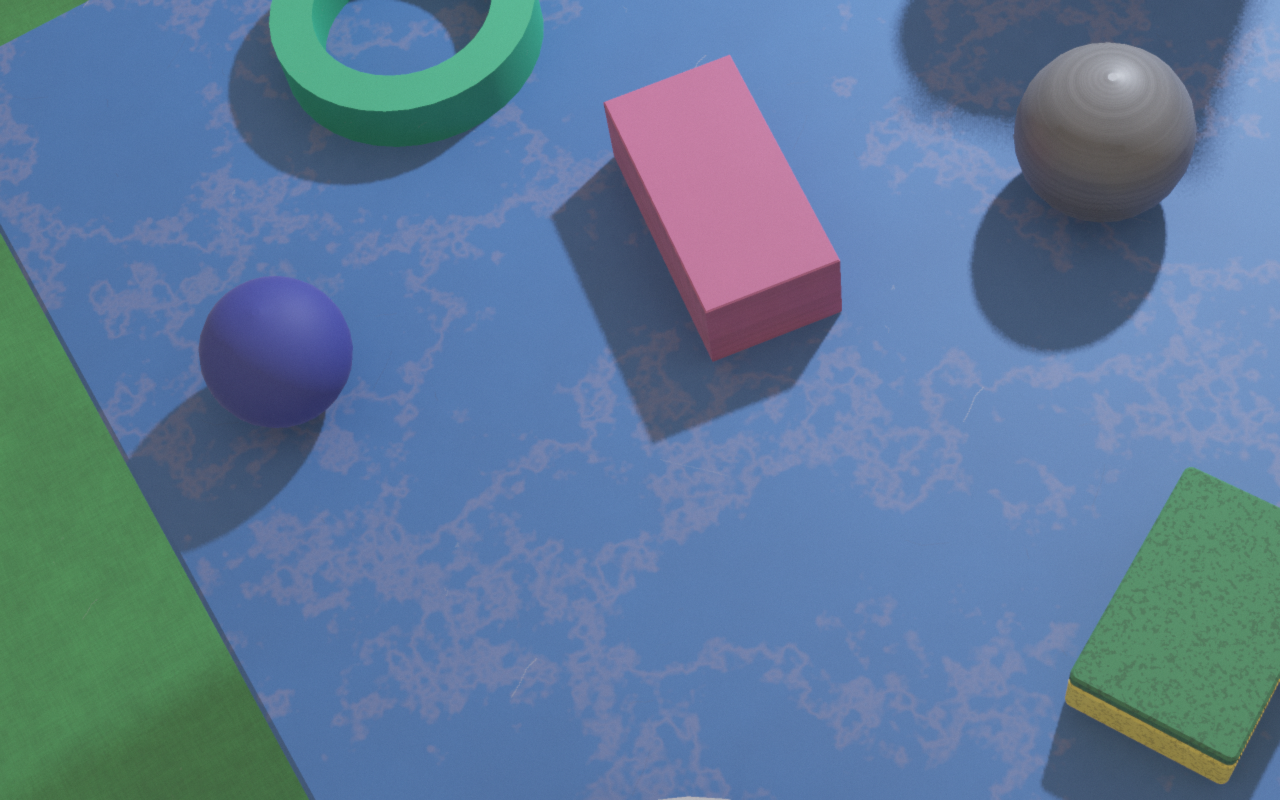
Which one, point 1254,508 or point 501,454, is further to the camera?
point 501,454

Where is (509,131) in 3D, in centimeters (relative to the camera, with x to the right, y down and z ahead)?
(-5.4, -11.0, 83.1)

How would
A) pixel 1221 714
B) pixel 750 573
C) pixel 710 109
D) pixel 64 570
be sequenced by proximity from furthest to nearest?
1. pixel 64 570
2. pixel 710 109
3. pixel 750 573
4. pixel 1221 714

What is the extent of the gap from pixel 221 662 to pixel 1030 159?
0.956 m

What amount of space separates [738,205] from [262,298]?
17.9 centimetres

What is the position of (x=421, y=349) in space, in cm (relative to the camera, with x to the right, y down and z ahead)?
(-8.5, -2.0, 78.4)

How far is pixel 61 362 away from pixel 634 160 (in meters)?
1.032

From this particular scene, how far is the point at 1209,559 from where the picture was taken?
67.9 cm

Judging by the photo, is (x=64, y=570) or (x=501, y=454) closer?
(x=501, y=454)

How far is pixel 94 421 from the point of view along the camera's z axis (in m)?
1.653

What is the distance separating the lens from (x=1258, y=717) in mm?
652

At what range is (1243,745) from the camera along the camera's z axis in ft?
2.126

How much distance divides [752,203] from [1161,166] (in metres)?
0.149

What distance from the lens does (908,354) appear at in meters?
0.760

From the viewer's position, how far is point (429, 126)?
82.3 centimetres

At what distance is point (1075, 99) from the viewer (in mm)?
731

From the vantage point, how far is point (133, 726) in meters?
1.517
